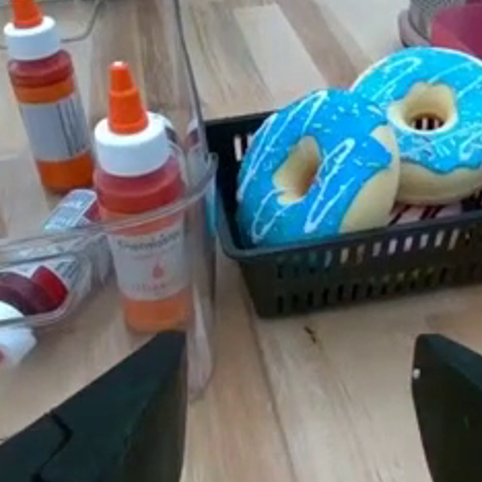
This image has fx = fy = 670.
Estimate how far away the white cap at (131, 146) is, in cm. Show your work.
True span ~ 2.8 cm
Endpoints: (94, 151), (170, 141)
Span in pixels = sqrt((170 - 94)**2 + (151 - 141)**2) = 77 px
Depth = focal length * true span / span in pixels = 670 * 2.8 / 77 = 24.4 cm
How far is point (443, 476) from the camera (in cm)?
9.3
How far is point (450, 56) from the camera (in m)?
0.32
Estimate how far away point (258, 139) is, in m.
0.31
